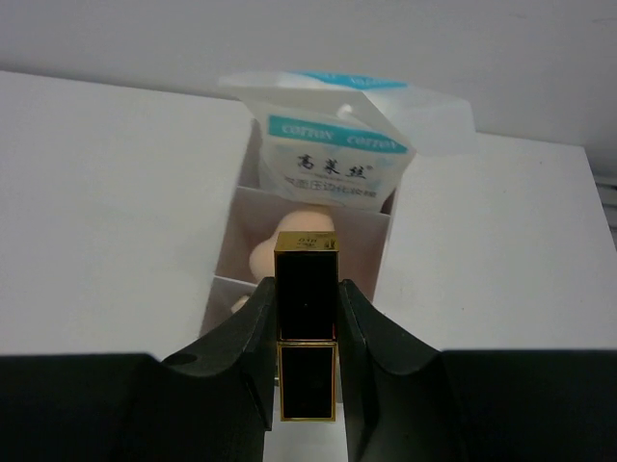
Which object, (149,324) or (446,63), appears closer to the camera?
(149,324)

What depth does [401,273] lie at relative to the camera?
1.054 feet

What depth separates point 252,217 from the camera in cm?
23.8

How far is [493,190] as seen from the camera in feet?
1.235

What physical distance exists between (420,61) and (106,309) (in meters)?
0.368

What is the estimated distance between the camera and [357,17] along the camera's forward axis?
35.8 centimetres

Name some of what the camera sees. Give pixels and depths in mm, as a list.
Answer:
- lipstick (307,255): 128 mm

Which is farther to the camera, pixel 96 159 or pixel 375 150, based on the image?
pixel 96 159

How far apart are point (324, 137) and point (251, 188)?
7.7cm

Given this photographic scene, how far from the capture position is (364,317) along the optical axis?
10.5cm

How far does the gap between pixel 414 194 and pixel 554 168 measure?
160mm

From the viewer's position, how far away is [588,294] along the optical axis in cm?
31.3

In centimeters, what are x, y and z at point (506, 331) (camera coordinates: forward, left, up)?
(29.3, -14.9, -7.5)

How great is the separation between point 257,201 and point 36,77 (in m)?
0.442

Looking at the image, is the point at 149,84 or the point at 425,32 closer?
the point at 425,32

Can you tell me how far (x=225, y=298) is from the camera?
22.3 cm

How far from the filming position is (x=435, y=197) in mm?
370

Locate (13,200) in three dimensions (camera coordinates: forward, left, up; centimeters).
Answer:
(36.1, 29.1, 3.4)
